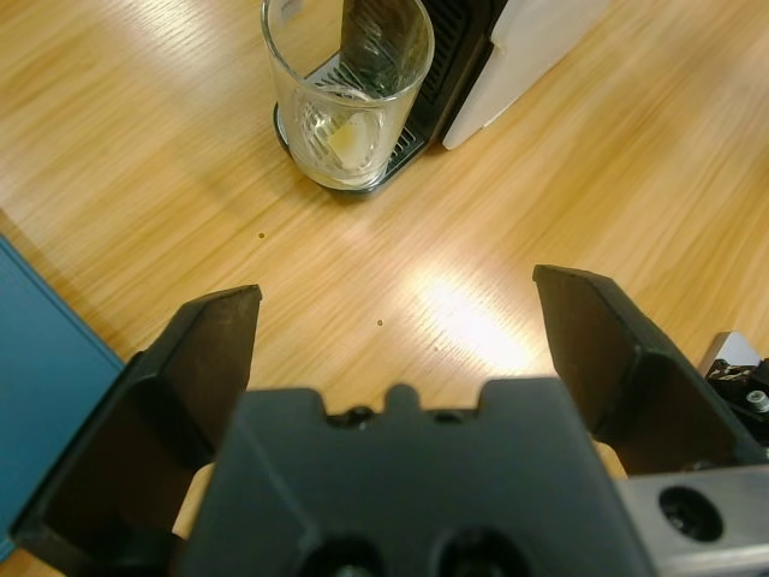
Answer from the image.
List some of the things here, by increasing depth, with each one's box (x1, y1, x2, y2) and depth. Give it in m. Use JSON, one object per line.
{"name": "blue flat panel", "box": [0, 236, 123, 560], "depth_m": 0.199}
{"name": "clear drinking glass", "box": [262, 0, 434, 190], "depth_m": 0.234}

